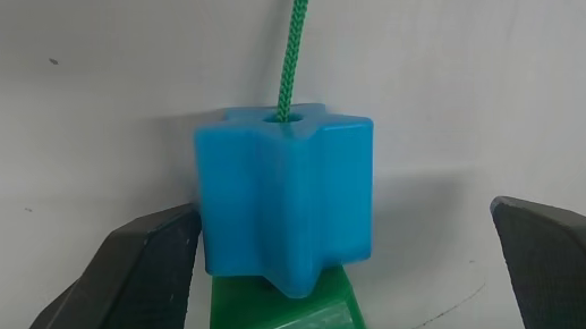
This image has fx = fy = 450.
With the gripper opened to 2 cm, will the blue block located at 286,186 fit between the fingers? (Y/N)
N.
